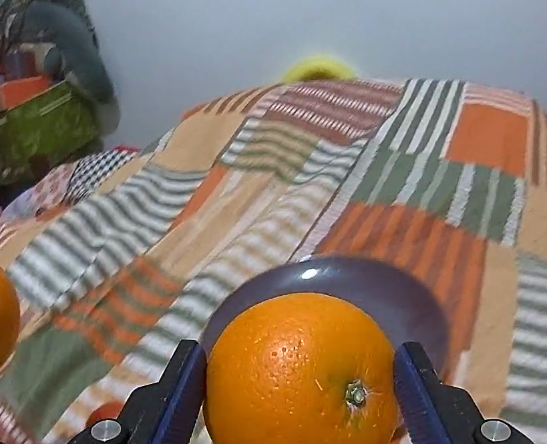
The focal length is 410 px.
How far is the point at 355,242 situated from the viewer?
40.6 cm

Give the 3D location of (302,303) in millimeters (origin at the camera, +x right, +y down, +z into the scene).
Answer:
(8, 23, 116)

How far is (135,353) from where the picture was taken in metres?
0.323

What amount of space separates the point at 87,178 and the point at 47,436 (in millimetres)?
800

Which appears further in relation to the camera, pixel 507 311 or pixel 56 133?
pixel 56 133

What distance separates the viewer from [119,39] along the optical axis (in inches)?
56.82

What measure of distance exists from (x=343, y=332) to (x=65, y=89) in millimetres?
1680

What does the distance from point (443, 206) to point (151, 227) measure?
34.5 cm

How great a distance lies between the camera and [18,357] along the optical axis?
12.15 inches

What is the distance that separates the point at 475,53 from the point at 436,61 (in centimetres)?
13.3

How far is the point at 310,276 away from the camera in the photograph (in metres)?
0.360

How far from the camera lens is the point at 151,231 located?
0.490 meters

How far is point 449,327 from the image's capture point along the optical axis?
299mm

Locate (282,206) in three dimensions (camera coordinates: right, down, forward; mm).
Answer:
(10, -17, 454)

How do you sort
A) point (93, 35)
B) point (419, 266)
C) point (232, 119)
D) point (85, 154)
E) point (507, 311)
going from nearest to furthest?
point (507, 311) → point (419, 266) → point (232, 119) → point (93, 35) → point (85, 154)

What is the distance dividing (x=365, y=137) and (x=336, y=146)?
1.68 inches

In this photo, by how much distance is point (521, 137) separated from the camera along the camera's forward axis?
20.70 inches

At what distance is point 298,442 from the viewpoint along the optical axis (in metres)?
0.093

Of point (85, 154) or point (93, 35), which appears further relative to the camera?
point (85, 154)

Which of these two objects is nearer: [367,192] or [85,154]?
[367,192]

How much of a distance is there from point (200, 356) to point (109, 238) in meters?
0.395

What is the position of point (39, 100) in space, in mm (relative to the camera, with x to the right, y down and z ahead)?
(-876, -467, 1327)

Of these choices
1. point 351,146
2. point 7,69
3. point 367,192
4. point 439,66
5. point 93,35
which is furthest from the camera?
point 93,35
